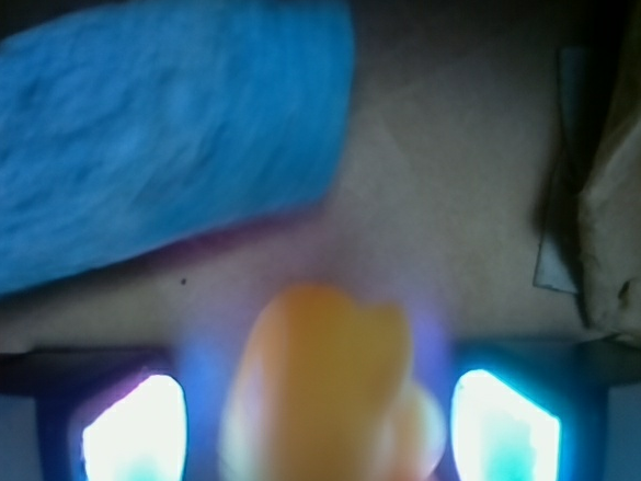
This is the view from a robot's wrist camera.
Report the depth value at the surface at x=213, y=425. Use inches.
2.5 inches
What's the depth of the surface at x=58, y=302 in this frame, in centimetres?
6.0 centimetres
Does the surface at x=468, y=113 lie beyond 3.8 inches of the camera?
No
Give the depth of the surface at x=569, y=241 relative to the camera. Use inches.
2.6 inches
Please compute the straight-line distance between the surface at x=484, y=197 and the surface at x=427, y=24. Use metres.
0.032 metres
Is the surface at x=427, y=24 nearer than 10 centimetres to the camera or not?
Yes
